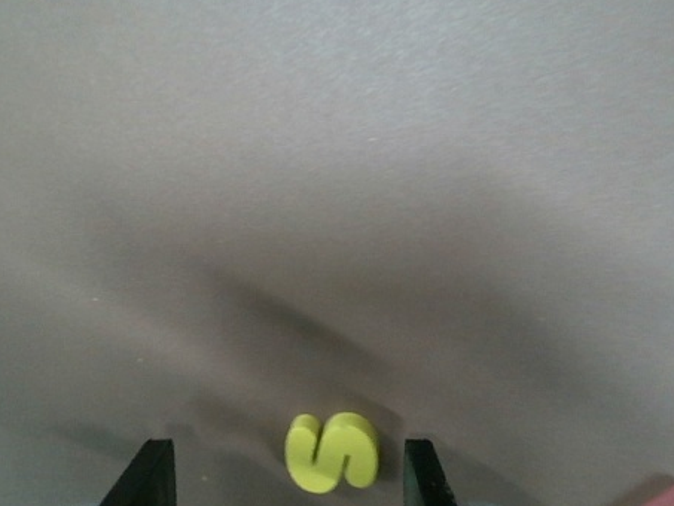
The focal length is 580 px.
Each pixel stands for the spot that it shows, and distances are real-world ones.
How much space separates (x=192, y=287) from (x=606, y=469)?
0.399 feet

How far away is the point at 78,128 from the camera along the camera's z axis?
14.9 cm

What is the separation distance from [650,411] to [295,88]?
4.88 inches

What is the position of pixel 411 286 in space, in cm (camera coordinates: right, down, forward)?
(1.9, 0.9, 15.0)

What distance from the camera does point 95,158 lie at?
0.15 meters

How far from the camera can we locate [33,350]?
0.16 m

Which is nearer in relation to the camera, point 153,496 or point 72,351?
point 153,496

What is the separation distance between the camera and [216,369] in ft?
0.52

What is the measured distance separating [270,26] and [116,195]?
5.9 centimetres

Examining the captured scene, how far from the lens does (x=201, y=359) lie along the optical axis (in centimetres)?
15.9

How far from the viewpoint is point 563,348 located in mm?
150

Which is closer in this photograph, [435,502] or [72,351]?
[435,502]

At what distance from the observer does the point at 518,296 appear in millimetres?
149

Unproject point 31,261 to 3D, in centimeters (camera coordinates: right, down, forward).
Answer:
(-8.4, 0.2, 15.7)

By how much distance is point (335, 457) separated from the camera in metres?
0.15

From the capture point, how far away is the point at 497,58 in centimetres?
13.7

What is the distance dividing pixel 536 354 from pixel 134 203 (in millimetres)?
113

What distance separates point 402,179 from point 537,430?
7.7 cm

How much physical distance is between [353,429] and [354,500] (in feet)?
0.09

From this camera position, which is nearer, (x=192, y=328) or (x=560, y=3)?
(x=560, y=3)

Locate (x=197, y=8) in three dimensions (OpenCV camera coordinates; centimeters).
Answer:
(-3.4, -6.0, 14.0)
